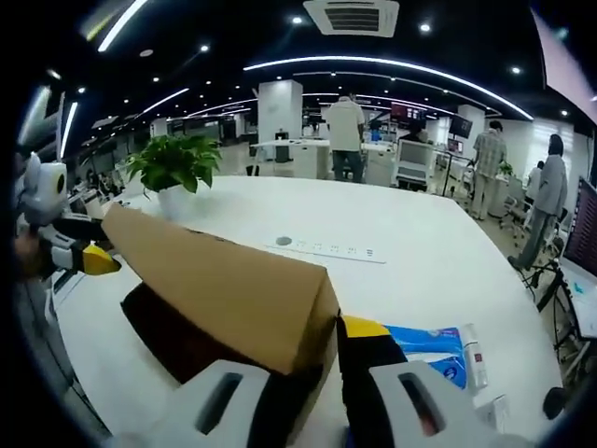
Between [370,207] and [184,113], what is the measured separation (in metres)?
7.49

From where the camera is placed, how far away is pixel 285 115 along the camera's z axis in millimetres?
4831

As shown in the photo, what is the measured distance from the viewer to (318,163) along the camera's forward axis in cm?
308.0

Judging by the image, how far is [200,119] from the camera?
16.495ft

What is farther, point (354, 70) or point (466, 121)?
point (354, 70)

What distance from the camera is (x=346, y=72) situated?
3868 mm

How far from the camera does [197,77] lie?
305.2 cm

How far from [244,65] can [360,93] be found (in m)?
3.69

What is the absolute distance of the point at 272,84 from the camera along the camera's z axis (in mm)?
4397

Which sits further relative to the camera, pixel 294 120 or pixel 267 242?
pixel 294 120

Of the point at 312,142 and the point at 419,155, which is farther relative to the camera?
the point at 312,142

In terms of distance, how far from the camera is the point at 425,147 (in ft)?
6.78

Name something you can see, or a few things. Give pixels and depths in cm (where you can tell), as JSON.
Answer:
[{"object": "white power strip", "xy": [326, 249], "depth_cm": 46.6}, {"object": "plant", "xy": [177, 169], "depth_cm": 49.6}, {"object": "blue packets", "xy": [429, 346], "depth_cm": 17.5}, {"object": "lid", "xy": [224, 289]}, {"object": "dark box", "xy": [177, 341]}, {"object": "table", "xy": [420, 261], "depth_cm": 42.1}]

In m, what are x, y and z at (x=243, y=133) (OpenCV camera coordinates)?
(-2.264, -3.042, 5.544)

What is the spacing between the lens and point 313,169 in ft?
10.07

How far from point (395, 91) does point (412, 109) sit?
11.528 ft

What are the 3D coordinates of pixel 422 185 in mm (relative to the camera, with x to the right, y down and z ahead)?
(1508, -599, 2409)

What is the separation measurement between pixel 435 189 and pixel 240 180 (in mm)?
3617
